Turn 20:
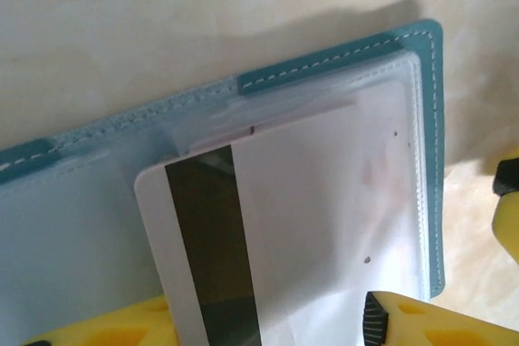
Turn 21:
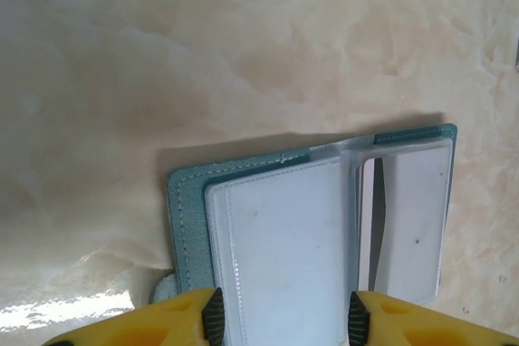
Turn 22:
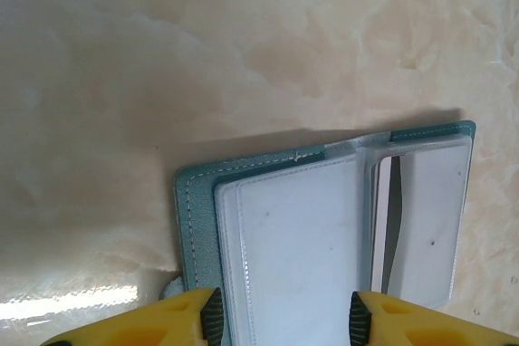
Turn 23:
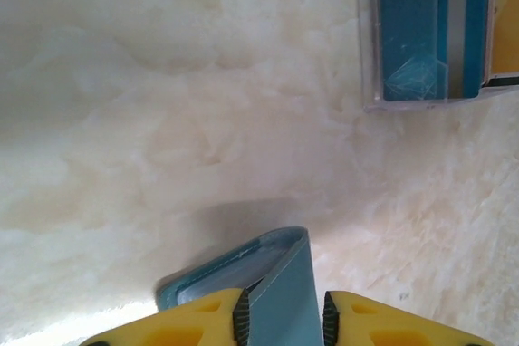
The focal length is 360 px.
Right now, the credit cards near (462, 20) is 18 cm from the gripper tips.
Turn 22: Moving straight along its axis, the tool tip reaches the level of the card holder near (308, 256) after 5 cm.
